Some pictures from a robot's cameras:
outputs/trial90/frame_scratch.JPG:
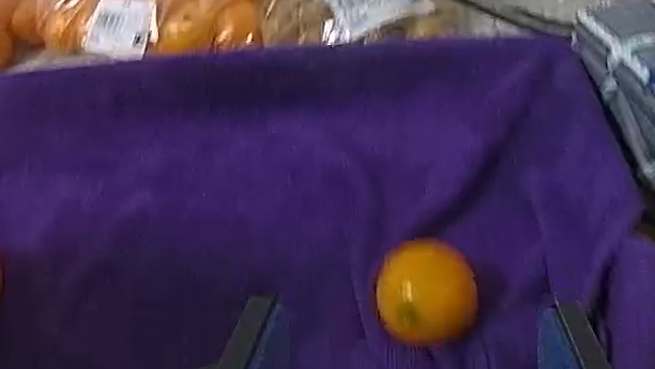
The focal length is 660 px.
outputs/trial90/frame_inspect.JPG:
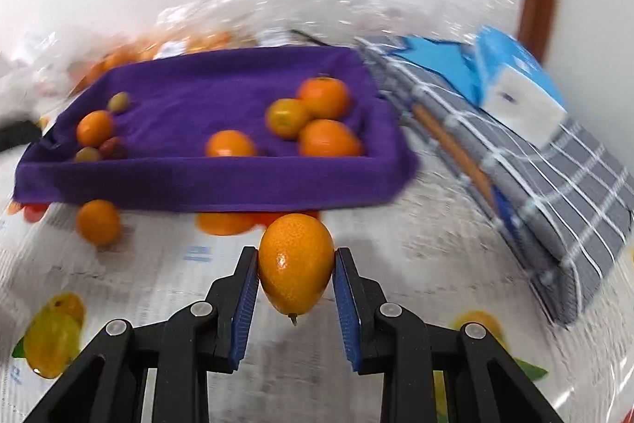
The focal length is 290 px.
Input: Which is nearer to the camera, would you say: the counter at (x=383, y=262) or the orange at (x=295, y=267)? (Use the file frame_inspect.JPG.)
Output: orange
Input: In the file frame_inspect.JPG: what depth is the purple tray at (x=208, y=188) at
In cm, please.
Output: 17.1
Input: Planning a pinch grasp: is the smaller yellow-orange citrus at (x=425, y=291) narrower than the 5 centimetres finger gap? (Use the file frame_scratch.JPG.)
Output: yes
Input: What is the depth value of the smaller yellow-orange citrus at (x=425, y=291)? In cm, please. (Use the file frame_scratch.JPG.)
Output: 20.3
